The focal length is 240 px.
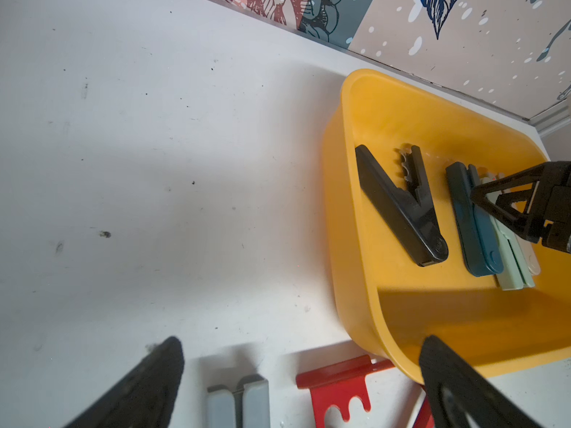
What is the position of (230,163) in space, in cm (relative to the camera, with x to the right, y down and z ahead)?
(-4.9, -4.3, 22.4)

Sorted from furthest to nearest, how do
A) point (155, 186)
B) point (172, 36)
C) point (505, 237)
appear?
point (505, 237) > point (172, 36) > point (155, 186)

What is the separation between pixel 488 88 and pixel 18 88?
705mm

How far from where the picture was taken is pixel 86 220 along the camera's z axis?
0.173 metres

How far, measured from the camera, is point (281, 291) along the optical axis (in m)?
0.204

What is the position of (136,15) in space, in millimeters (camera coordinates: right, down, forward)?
(-141, -177, 237)

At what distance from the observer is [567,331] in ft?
0.829

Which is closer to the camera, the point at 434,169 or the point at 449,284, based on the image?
the point at 449,284

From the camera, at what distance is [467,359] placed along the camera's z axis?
17.7 cm

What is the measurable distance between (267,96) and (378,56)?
0.258m

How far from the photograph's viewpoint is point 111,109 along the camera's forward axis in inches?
7.94

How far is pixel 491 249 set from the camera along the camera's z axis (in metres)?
0.279

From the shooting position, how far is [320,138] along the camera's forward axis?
0.899 feet

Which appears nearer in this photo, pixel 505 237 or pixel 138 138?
pixel 138 138

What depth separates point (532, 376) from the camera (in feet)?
0.914

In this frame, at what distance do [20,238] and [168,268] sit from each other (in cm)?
8.3

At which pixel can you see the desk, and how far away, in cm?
(104, 183), 18.4 cm

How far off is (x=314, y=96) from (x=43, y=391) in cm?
31.5
